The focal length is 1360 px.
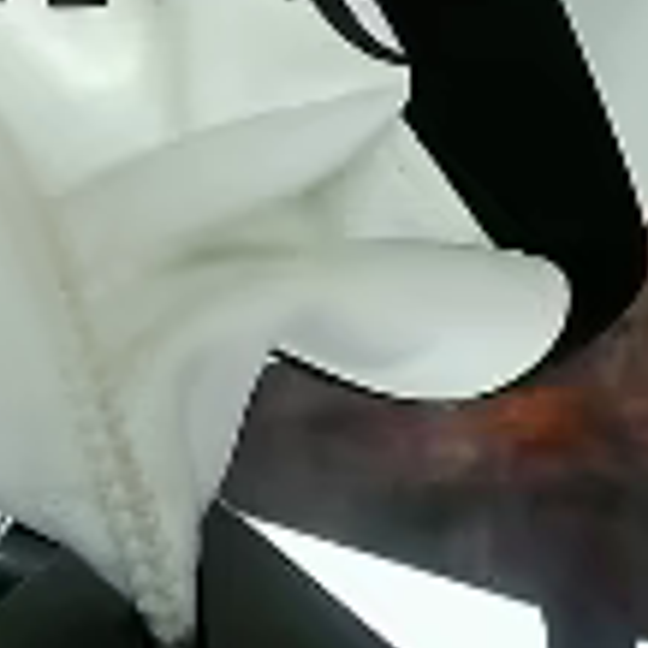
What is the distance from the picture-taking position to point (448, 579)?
1.080 feet

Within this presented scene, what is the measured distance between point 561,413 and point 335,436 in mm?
51

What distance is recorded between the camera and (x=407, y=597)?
332 millimetres

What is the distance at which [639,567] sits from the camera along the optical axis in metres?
0.32

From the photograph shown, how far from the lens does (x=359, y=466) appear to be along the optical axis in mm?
323

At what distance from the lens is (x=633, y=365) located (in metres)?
0.30

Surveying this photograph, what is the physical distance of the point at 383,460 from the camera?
32.1 cm

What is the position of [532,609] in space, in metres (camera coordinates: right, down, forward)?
(0.049, 0.068, 0.329)

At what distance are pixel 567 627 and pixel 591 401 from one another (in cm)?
5.8

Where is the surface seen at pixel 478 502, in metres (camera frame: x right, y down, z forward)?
(0.036, 0.041, 0.321)

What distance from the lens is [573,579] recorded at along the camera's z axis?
325 millimetres

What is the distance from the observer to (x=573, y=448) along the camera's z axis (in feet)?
1.03

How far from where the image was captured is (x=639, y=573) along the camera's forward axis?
0.32 m

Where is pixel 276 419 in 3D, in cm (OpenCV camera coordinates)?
(-1.1, 2.2, 32.2)
